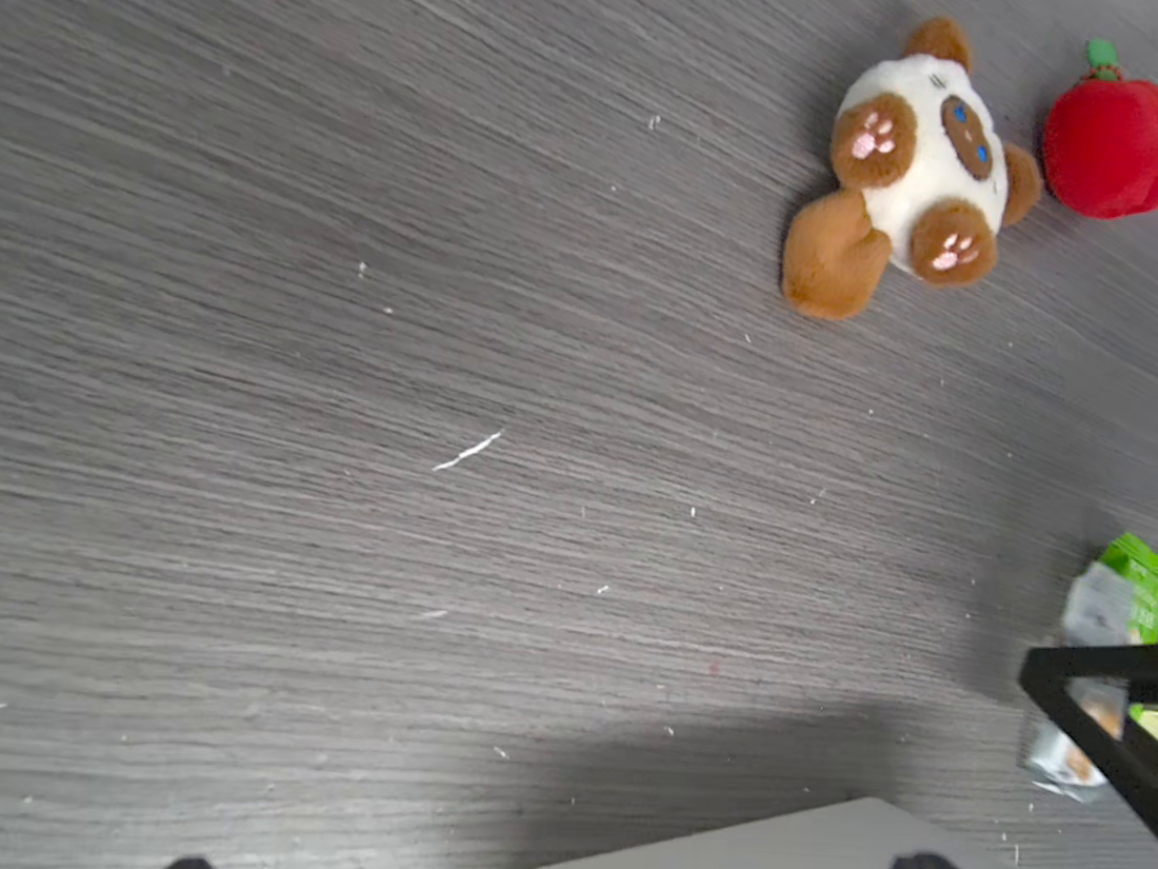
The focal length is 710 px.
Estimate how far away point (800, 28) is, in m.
0.268
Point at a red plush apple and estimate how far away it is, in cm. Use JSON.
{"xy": [1118, 125], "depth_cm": 30.7}
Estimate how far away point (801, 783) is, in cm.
26.7
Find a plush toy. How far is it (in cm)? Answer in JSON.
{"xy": [936, 183], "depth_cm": 24.8}
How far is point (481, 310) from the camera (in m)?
0.213
